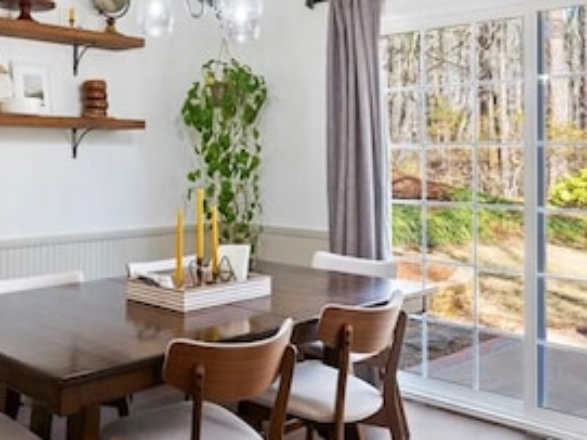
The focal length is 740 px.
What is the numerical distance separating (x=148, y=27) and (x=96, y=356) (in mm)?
1312

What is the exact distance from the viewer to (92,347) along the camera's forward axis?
1.99 metres

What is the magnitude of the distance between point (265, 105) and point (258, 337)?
270cm

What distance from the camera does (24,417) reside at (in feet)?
10.4

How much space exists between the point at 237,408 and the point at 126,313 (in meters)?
0.81

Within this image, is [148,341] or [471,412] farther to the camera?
[471,412]

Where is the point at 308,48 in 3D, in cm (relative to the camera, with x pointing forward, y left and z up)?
(451, -7, 102)

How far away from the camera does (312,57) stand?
14.7ft

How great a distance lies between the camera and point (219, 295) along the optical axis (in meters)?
2.62

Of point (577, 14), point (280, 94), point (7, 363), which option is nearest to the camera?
point (7, 363)

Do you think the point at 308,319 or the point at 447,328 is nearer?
the point at 308,319

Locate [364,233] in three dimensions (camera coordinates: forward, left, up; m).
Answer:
(4.13, -0.36, -0.07)

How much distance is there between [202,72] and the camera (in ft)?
15.5

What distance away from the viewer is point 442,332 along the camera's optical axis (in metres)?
4.21

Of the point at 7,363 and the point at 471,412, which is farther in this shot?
the point at 471,412

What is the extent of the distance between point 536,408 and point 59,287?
7.77 feet

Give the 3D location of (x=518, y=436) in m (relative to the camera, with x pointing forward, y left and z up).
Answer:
(3.72, -1.01, -1.00)

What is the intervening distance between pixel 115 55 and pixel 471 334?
247 cm

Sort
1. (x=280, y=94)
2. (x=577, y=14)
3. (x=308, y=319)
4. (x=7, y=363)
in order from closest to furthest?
(x=7, y=363)
(x=308, y=319)
(x=577, y=14)
(x=280, y=94)

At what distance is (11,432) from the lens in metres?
2.07

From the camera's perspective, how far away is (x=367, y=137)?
4.11m

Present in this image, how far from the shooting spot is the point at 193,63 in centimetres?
469

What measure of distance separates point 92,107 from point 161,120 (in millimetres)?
668
